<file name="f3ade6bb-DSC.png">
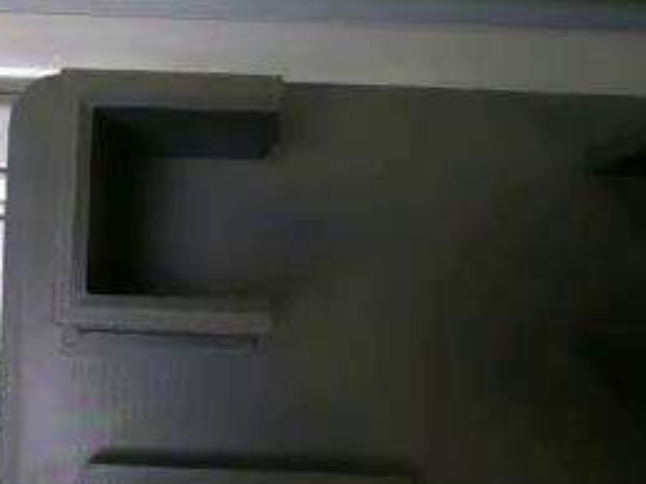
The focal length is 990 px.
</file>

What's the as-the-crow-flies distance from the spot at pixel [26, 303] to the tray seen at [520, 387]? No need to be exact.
0.09 meters.
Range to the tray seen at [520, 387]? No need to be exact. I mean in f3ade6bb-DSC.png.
0.19 meters.
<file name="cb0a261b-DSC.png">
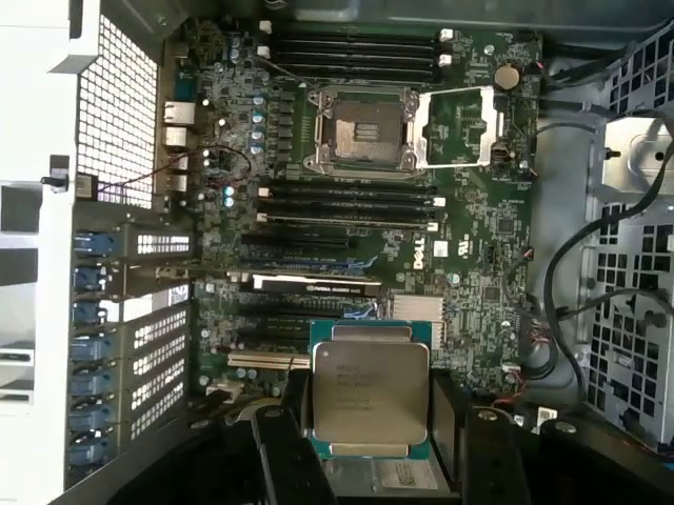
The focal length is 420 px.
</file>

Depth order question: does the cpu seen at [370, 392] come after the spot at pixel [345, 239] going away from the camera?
No.
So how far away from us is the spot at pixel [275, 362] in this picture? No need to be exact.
0.35 meters.
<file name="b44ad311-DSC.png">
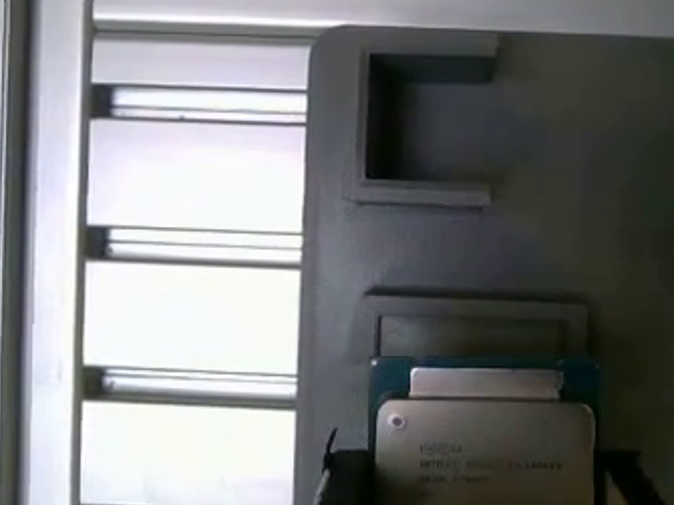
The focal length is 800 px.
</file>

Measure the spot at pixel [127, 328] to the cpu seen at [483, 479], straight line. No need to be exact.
0.12 meters.
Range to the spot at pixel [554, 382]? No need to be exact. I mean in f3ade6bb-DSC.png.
0.19 meters.
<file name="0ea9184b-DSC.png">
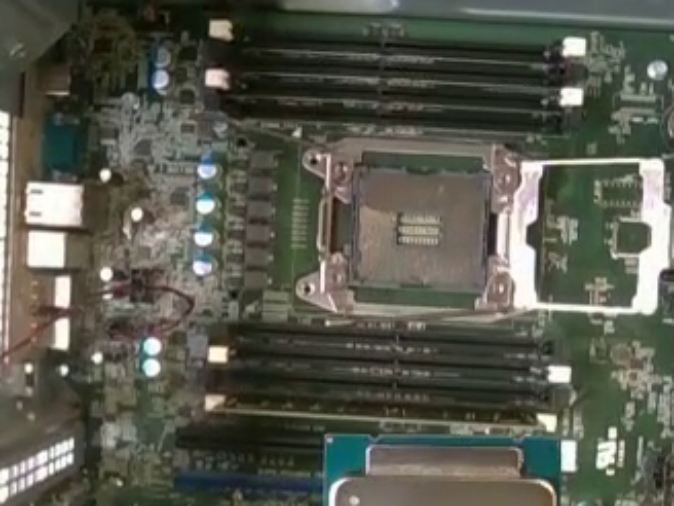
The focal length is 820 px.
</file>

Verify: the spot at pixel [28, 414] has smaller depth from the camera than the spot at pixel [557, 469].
No.
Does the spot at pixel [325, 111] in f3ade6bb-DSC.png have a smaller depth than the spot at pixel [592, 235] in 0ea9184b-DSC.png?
Yes.
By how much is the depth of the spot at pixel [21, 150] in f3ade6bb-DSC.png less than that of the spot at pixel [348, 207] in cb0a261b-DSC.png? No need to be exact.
0.17 meters.
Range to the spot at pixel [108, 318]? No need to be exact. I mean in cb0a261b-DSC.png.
0.25 meters.
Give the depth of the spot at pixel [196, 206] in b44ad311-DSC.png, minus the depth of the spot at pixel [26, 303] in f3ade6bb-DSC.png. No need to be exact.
0.05 meters.
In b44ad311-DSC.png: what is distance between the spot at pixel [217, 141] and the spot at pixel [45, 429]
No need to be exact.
0.09 meters.
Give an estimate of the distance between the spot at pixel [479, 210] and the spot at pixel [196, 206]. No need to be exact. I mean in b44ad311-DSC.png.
0.08 meters.
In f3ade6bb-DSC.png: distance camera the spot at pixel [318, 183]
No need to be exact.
0.19 meters.
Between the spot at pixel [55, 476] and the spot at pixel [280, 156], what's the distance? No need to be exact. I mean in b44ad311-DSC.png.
0.11 meters.
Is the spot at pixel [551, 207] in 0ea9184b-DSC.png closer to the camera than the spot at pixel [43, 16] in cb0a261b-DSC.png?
No.
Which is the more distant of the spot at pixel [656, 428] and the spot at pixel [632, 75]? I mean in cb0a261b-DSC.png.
The spot at pixel [632, 75].
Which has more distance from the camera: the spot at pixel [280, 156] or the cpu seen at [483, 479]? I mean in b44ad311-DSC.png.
The spot at pixel [280, 156].
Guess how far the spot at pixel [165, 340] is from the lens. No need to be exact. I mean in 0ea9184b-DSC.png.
0.36 meters.
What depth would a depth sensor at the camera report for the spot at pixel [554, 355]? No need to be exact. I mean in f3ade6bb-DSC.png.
0.19 meters.
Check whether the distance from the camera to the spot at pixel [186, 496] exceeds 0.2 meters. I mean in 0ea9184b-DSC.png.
Yes.
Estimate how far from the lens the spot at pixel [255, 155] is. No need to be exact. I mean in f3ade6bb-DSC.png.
0.18 meters.
